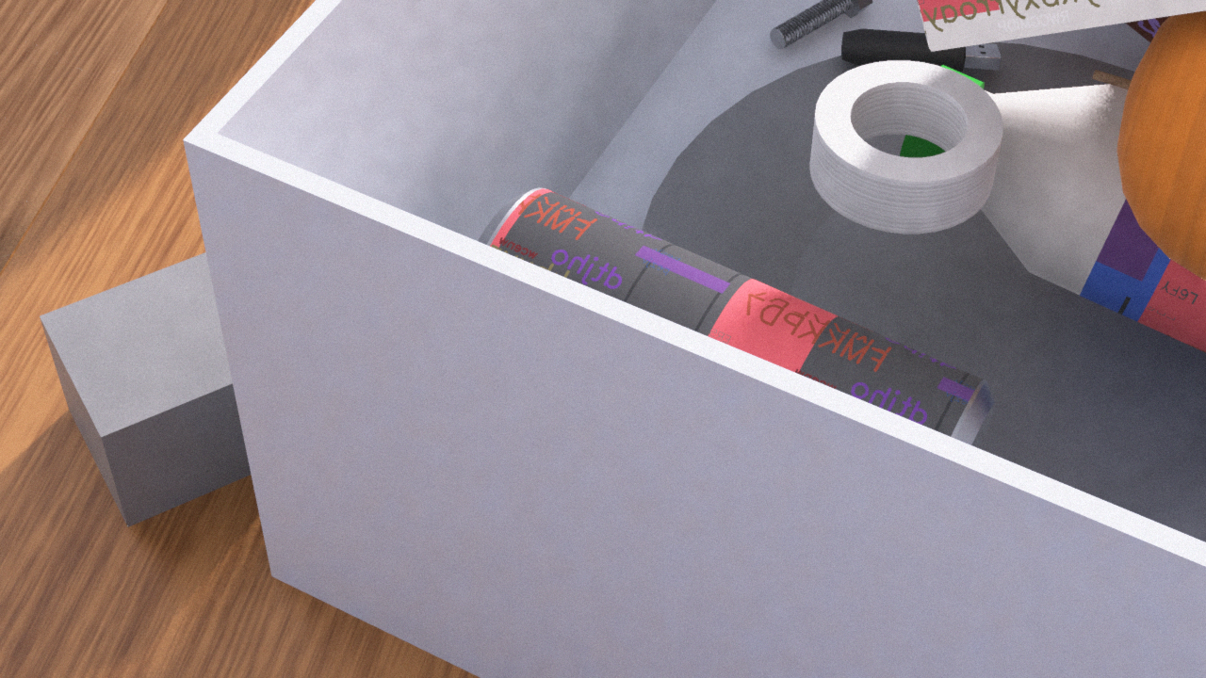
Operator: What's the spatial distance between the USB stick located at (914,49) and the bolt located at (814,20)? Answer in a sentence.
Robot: The 3D distance between the USB stick located at (914,49) and the bolt located at (814,20) comes to 4.8 cm.
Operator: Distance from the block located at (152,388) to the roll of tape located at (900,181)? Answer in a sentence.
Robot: The estimated distance from the block located at (152,388) to the roll of tape located at (900,181) is 20.8 cm.
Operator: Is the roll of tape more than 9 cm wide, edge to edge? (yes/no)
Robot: no
